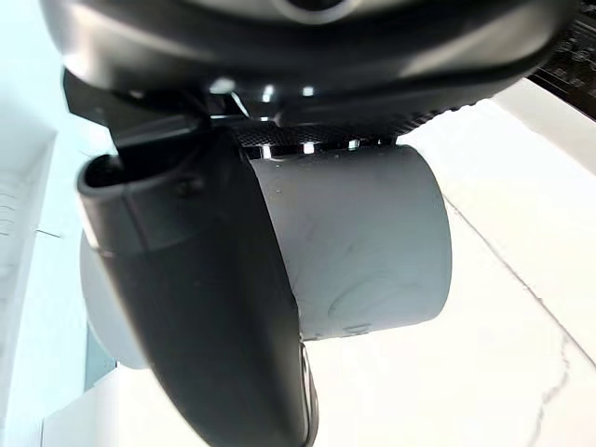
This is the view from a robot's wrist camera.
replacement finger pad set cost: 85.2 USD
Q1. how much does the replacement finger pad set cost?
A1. 85.2 USD

Q2. Tell me the distance from the camera to the point at (364, 243). [cm] No need to be exact.
A2. about 8 centimeters

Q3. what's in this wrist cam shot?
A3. A close-up of a black gripper-like part in front of a smooth grey cylindrical object, over a bright white surface with thin dark lines.

Q4. Find the distance between point (254, 363) and point (398, 153). [cm] No need to be exact.
A4. about 8 centimeters

Q5. Is point (307, 172) more remote from the camera than point (254, 363)? True or false?
A5. true

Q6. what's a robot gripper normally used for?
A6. It's used to grasp and hold objects so the robot can move them.

